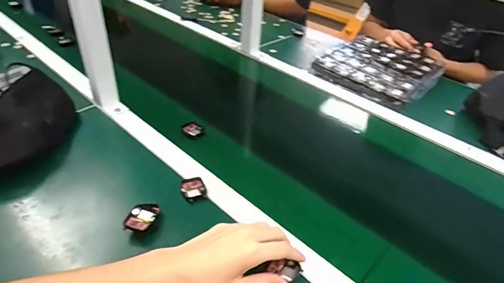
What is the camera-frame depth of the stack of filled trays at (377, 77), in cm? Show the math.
Edge pixels: (328, 49), (427, 92)
Physical span parallel to the image plane ≈ 28.9 cm
Span in the image = √((427 - 328)² + (92 - 49)²) = 108 px
Focal length ≈ 350 px
Distance from the camera = focal length · physical span / span in the image = 350 · 28.9 / 108 = 93.7 cm
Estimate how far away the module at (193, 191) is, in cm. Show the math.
Edge pixels: (181, 193), (205, 185)
Physical span parallel to the image plane ≈ 4.0 cm
Span in the image = √((205 - 181)² + (193 - 185)²) = 25 px
Distance from the camera = focal length · physical span / span in the image = 350 · 4.0 / 25 = 56.0 cm
